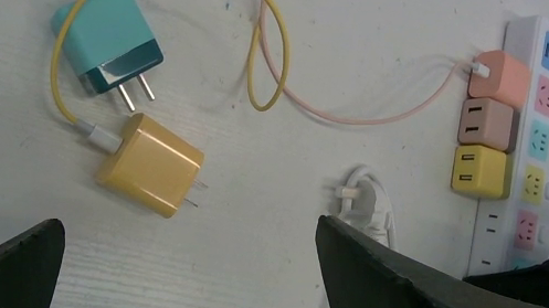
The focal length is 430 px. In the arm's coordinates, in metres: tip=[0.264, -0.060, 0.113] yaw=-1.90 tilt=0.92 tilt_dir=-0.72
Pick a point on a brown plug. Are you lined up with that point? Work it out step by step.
Brown plug: pixel (487, 124)
Where the gripper would land if it went straight down: (126, 197)
Gap right in the image ≈ 0.309 m
Gap up in the image ≈ 0.046 m
Image right, in the arm's axes = (cos(yaw), sin(yaw)) = (cos(-1.90), sin(-1.90)) = (-0.323, -0.946)
Image up, in the arm's axes = (-sin(yaw), cos(yaw)) = (0.946, -0.323)
Move = gap right * image right + gap up * image up = 0.309 * (-0.323, -0.946) + 0.046 * (0.946, -0.323) = (-0.056, -0.307) m
Goal = tip + move = (0.264, -0.060) + (-0.056, -0.307) = (0.208, -0.367) m
Distance to move = sqrt((-0.056)^2 + (-0.307)^2) = 0.312 m
Lined up (within 0.02 m)? 0.312 >= 0.02, so no
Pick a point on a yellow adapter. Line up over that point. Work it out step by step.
Yellow adapter: pixel (150, 165)
Where the gripper would land if it went straight down: (126, 197)
Gap right in the image ≈ 0.011 m
Gap up in the image ≈ 0.017 m
Image right, in the arm's axes = (cos(yaw), sin(yaw)) = (cos(-1.90), sin(-1.90)) = (-0.323, -0.946)
Image up, in the arm's axes = (-sin(yaw), cos(yaw)) = (0.946, -0.323)
Move = gap right * image right + gap up * image up = 0.011 * (-0.323, -0.946) + 0.017 * (0.946, -0.323) = (0.013, -0.016) m
Goal = tip + move = (0.264, -0.060) + (0.013, -0.016) = (0.277, -0.076) m
Distance to move = sqrt(0.013^2 + (-0.016)^2) = 0.021 m
Already lined up (within 0.02 m)? 0.021 >= 0.02, so no
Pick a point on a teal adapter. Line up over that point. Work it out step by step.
Teal adapter: pixel (108, 38)
Where the gripper would land if it went straight down: (126, 197)
Gap right in the image ≈ -0.010 m
Gap up in the image ≈ 0.079 m
Image right, in the arm's axes = (cos(yaw), sin(yaw)) = (cos(-1.90), sin(-1.90)) = (-0.323, -0.946)
Image up, in the arm's axes = (-sin(yaw), cos(yaw)) = (0.946, -0.323)
Move = gap right * image right + gap up * image up = -0.010 * (-0.323, -0.946) + 0.079 * (0.946, -0.323) = (0.078, -0.016) m
Goal = tip + move = (0.264, -0.060) + (0.078, -0.016) = (0.342, -0.076) m
Distance to move = sqrt(0.078^2 + (-0.016)^2) = 0.080 m
Already lined up (within 0.02 m)? 0.080 >= 0.02, so no
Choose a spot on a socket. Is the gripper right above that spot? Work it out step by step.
Socket: pixel (530, 214)
Where the gripper would land if it went straight down: (126, 197)
Gap right in the image ≈ 0.364 m
Gap up in the image ≈ -0.033 m
Image right, in the arm's axes = (cos(yaw), sin(yaw)) = (cos(-1.90), sin(-1.90)) = (-0.323, -0.946)
Image up, in the arm's axes = (-sin(yaw), cos(yaw)) = (0.946, -0.323)
Move = gap right * image right + gap up * image up = 0.364 * (-0.323, -0.946) + (-0.033) * (0.946, -0.323) = (-0.149, -0.334) m
Goal = tip + move = (0.264, -0.060) + (-0.149, -0.334) = (0.115, -0.394) m
Distance to move = sqrt((-0.149)^2 + (-0.334)^2) = 0.366 m
Lined up (within 0.02 m)? 0.366 >= 0.02, so no
